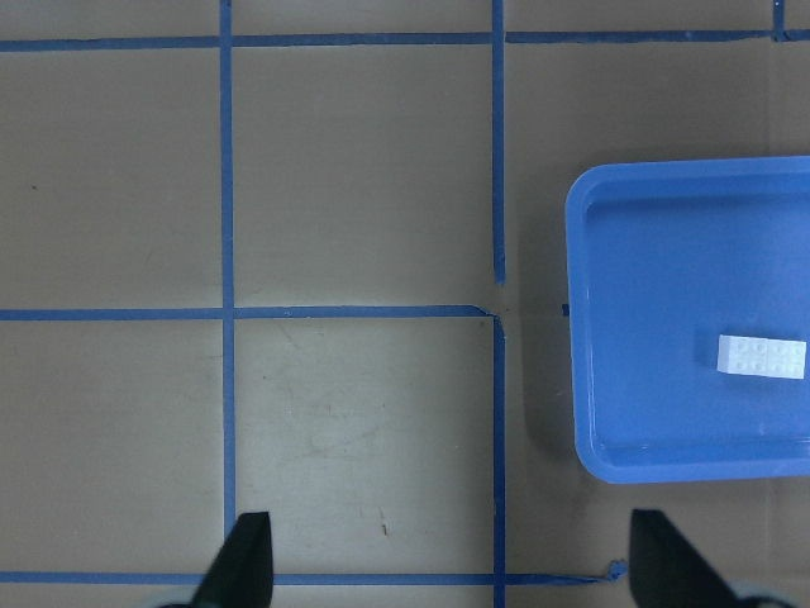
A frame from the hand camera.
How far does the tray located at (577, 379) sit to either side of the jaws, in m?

Roughly 0.128 m to the right for the tray located at (577, 379).

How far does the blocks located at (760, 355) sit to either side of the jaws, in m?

Roughly 0.287 m to the right for the blocks located at (760, 355).

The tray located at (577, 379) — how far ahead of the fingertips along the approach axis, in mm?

324 mm along the approach axis.

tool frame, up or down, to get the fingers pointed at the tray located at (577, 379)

In the gripper's own frame, pointing straight at the tray located at (577, 379) requires the gripper to move down.

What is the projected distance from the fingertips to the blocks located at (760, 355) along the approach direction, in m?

That'd be 0.336 m.

